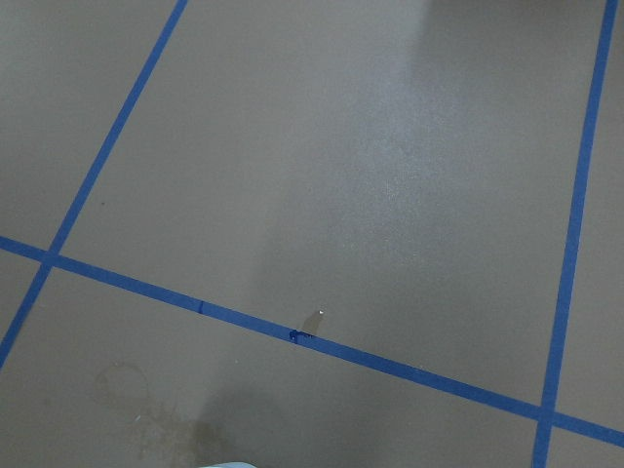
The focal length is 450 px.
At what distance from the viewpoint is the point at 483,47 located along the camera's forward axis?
41.1 centimetres

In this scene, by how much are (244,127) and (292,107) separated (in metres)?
0.047

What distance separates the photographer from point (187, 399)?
1.080 feet

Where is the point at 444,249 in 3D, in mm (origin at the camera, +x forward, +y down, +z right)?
(356, 13, 104)

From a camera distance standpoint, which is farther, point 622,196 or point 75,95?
point 75,95

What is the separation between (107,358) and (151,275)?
6.9cm

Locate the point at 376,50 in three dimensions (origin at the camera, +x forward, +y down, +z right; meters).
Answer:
(0.414, -0.168, 0.060)

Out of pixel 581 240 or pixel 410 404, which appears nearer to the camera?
pixel 410 404

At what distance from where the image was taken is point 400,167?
0.378m

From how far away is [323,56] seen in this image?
414mm

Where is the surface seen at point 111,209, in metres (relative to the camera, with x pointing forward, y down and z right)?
(0.376, -0.019, -0.168)

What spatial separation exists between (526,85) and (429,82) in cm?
8.5

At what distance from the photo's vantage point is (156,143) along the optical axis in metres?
0.393

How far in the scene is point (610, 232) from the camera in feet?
1.166

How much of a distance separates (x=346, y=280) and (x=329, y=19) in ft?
0.823

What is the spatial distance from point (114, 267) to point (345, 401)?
0.208 meters

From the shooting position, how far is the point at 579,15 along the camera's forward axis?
418 millimetres

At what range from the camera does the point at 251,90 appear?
406 mm

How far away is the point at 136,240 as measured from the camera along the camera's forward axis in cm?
36.7

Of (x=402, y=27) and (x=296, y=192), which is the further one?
(x=402, y=27)

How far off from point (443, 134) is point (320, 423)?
0.254 m

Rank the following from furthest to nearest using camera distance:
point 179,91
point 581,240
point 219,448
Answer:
1. point 179,91
2. point 581,240
3. point 219,448

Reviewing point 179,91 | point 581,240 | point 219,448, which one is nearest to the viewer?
point 219,448
